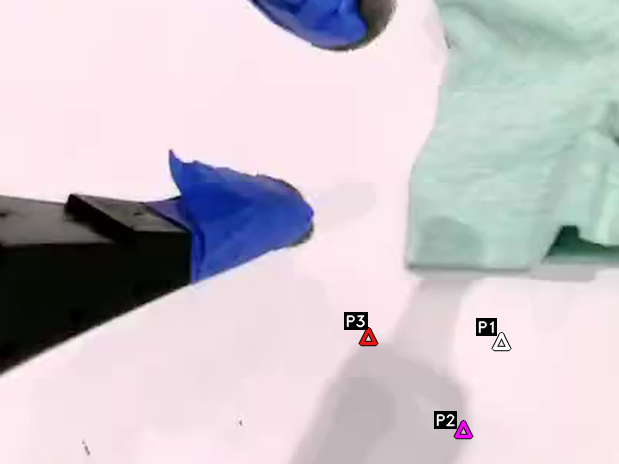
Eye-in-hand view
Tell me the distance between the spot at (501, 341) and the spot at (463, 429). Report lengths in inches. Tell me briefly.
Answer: Somewhere around 1.0 inches.
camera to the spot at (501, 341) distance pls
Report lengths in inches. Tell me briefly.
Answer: Depth: 6.3 inches.
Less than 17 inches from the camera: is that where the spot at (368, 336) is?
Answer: yes
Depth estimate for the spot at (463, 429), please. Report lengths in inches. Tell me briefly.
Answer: About 6.2 inches.
